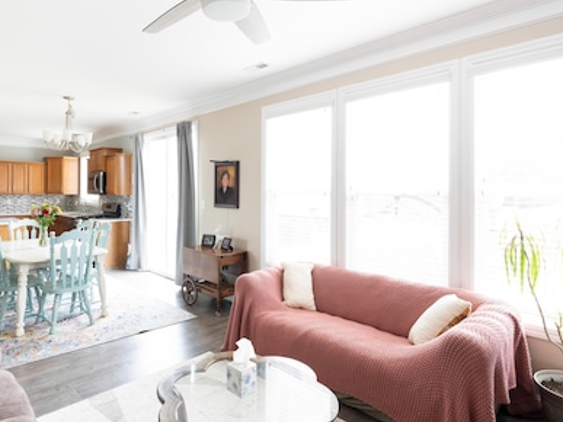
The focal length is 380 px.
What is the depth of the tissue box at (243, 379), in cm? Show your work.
Edges: (241, 362), (241, 397)
Actual span ≈ 18.0 cm
Span in pixels = 397 − 362 = 35 px
Depth = focal length × actual span / span in pixels = 380 × 18.0 / 35 = 195.4 cm
